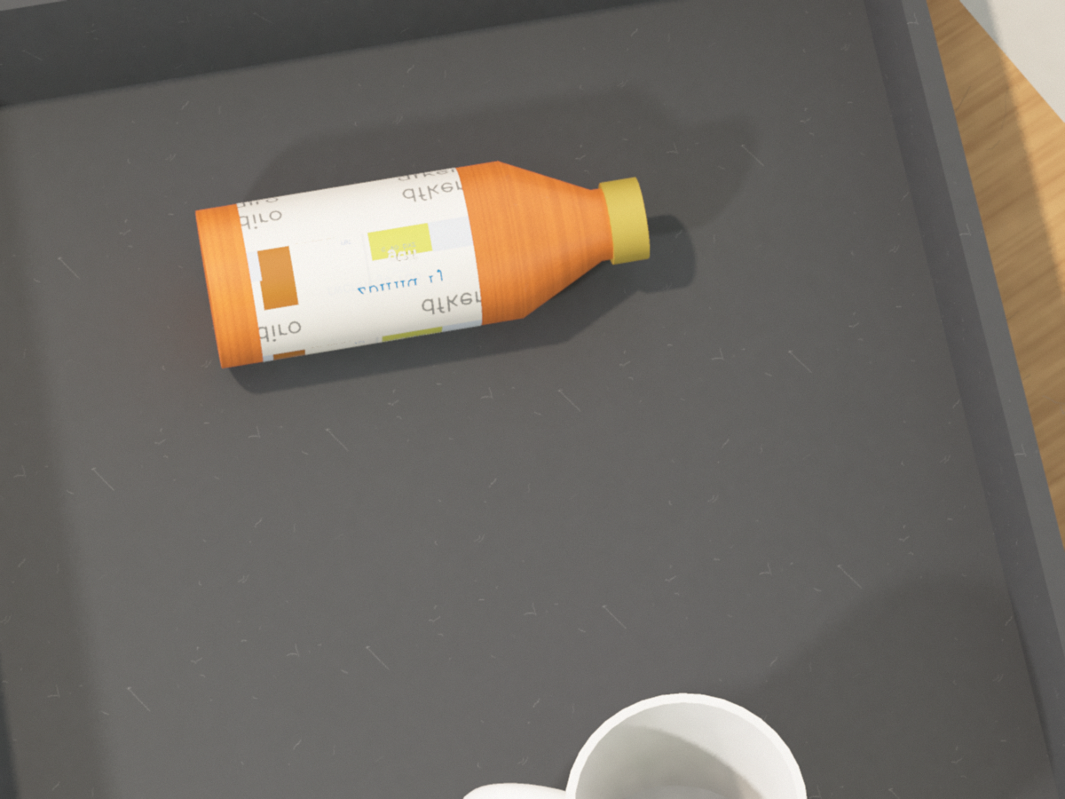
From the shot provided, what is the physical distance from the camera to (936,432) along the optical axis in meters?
1.658

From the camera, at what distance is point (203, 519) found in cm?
164.3

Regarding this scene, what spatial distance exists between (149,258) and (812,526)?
0.866 feet

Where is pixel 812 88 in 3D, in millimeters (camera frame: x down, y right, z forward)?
(-117, 105, 1714)

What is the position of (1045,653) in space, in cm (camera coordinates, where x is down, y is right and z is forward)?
(8.8, 17.7, 158.0)

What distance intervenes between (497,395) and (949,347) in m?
0.166

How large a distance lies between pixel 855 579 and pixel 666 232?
0.153m

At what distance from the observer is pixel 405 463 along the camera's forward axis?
1652 millimetres

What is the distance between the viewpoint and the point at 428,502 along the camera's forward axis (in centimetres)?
164.6

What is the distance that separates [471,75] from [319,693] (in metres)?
0.252

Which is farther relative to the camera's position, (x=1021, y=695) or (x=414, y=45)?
(x=414, y=45)

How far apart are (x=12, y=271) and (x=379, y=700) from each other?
217 mm

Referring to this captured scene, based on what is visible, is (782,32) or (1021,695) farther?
(782,32)

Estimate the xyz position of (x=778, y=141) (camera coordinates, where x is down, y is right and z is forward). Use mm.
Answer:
(-96, 92, 1705)

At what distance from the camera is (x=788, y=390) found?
166.4cm

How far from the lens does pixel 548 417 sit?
1659 millimetres

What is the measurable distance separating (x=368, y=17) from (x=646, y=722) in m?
0.317

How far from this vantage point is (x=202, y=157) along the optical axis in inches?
66.97

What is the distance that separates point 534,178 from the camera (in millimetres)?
1645

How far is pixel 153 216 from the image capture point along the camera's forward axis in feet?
5.549
